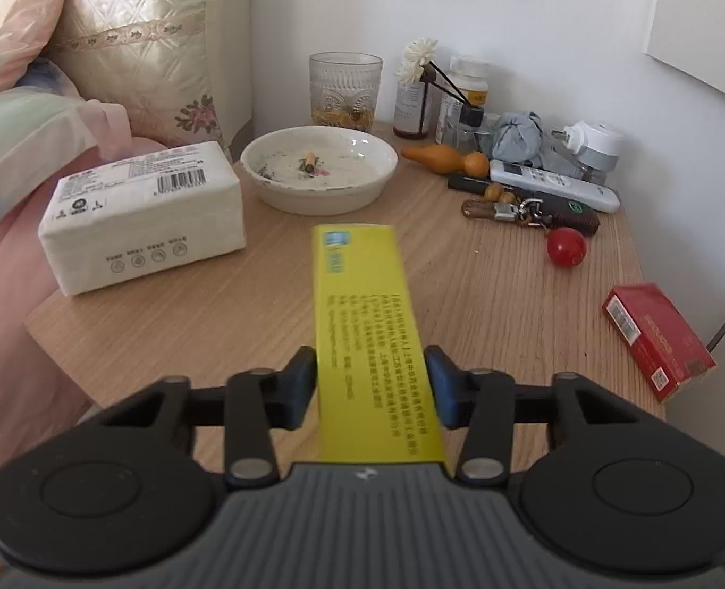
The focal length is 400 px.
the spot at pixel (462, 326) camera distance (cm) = 22.7
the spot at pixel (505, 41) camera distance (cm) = 36.1
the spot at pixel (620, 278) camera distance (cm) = 26.8
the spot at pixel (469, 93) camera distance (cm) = 36.9
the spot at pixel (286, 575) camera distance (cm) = 4.0
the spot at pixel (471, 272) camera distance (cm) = 26.3
